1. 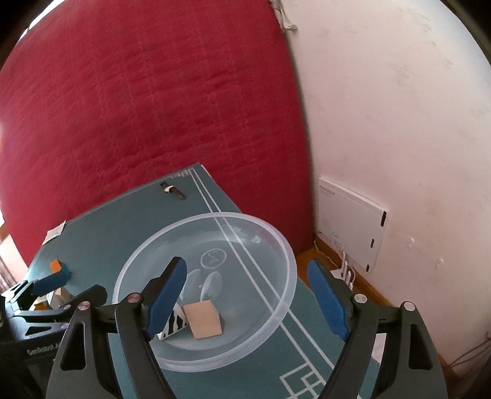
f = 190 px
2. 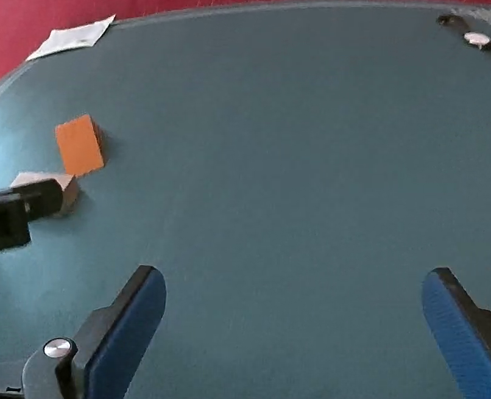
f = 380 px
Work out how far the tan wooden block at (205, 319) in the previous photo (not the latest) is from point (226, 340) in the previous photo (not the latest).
about 3.0 centimeters
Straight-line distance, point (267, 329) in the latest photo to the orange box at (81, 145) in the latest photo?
about 18.9 centimeters
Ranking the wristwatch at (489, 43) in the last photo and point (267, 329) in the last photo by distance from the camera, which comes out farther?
the wristwatch at (489, 43) in the last photo
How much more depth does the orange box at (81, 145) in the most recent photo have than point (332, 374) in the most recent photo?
about 12.3 centimeters
